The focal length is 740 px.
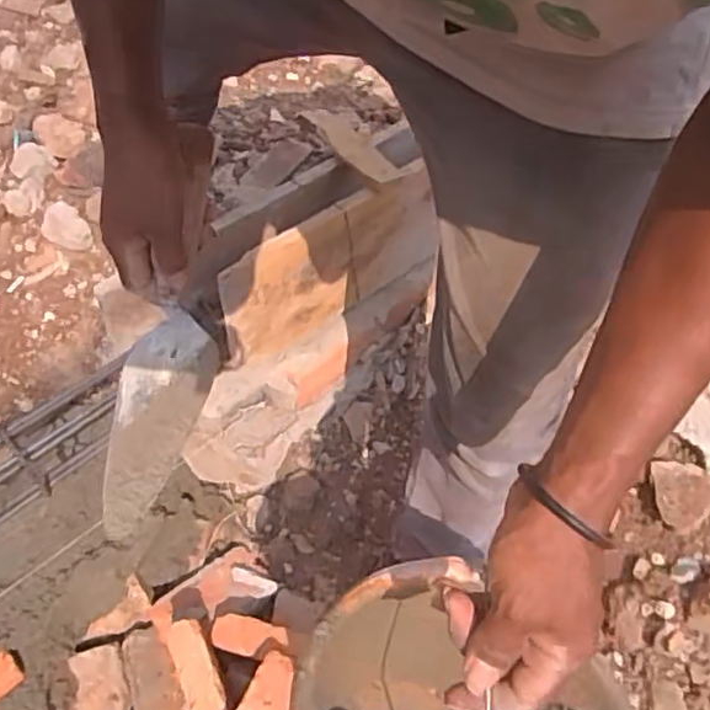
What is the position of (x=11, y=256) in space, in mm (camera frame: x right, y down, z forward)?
(-528, -152, 1084)

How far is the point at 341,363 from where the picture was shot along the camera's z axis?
3.477ft

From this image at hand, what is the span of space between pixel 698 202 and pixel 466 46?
0.607ft

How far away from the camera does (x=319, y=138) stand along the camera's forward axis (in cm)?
128.5

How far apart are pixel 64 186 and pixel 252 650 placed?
75.5 centimetres

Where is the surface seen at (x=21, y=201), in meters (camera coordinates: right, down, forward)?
(-0.528, -0.243, 1.116)

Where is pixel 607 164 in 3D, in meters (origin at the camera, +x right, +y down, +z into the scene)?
(0.155, -0.120, 0.470)

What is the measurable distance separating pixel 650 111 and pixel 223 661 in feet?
2.586

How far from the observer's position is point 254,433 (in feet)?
3.328

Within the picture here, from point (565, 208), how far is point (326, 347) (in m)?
0.570

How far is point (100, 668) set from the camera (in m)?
0.917

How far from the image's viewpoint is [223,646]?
0.896 metres

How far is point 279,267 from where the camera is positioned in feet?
2.888

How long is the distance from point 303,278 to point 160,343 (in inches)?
15.01

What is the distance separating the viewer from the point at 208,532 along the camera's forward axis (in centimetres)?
102.6

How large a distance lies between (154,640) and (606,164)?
0.785 meters

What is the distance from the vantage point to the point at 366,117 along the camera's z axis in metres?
1.413

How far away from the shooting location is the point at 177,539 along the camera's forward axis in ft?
3.256
